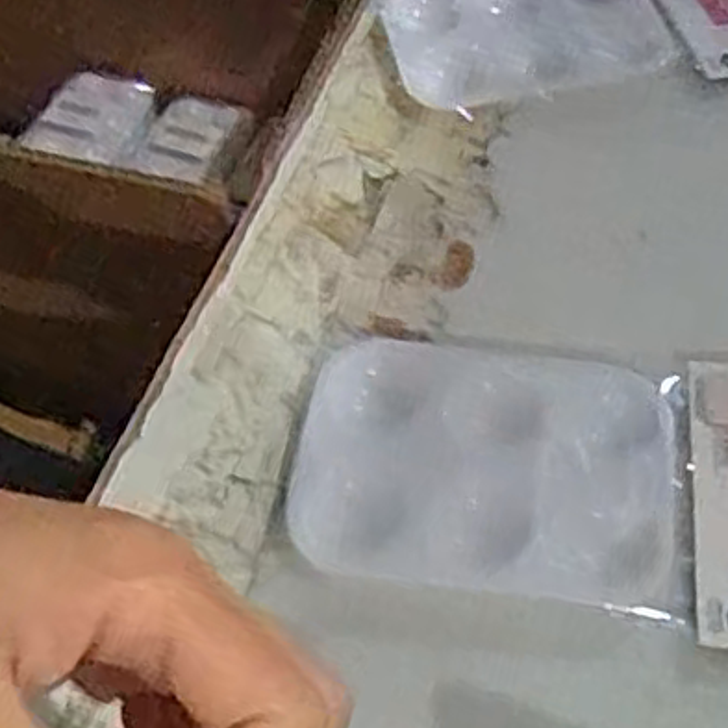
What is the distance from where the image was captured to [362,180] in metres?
0.45

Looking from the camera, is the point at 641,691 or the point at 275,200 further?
the point at 275,200

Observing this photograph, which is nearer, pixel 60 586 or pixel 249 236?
pixel 60 586

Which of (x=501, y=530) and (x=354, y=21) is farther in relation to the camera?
(x=354, y=21)

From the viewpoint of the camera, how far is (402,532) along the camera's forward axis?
35.2 cm

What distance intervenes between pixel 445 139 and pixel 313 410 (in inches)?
5.72

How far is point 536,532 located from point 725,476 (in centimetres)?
6.8

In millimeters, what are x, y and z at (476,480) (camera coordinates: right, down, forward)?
(38, 38, 357)

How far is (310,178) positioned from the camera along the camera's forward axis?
0.45m

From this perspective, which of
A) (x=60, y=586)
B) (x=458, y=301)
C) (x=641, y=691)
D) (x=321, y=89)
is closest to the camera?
(x=60, y=586)

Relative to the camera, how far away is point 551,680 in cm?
33.2

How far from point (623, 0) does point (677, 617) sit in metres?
0.28

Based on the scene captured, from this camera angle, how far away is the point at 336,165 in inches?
17.84

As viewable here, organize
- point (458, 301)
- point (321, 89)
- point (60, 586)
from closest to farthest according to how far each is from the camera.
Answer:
point (60, 586) → point (458, 301) → point (321, 89)

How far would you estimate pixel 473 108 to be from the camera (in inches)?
18.00

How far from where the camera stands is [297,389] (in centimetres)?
39.2

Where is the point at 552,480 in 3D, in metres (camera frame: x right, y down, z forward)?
(0.063, 0.038, 0.354)

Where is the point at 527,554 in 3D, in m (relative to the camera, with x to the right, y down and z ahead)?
(0.052, 0.059, 0.344)

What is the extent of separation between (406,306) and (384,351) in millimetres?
28

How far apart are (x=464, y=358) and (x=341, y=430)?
0.168ft

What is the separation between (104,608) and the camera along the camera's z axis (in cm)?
20.8

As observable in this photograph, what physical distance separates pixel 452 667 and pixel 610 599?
0.05 m

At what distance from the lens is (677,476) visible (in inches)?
13.98
